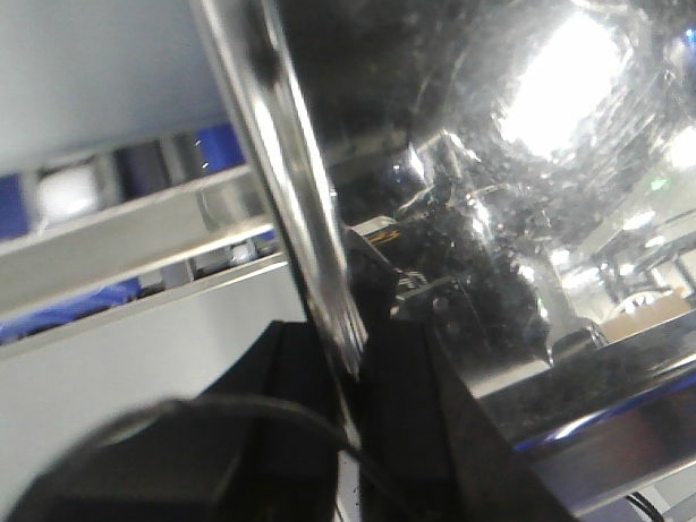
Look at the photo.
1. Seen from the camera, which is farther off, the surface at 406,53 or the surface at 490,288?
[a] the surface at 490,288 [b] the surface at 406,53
[a]
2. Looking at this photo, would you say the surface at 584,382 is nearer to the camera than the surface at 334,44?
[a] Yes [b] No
[b]
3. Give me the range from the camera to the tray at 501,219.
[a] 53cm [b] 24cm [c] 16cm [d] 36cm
[c]
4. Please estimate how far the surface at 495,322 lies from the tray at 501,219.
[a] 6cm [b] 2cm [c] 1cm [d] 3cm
[d]
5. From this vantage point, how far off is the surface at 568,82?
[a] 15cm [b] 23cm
[a]
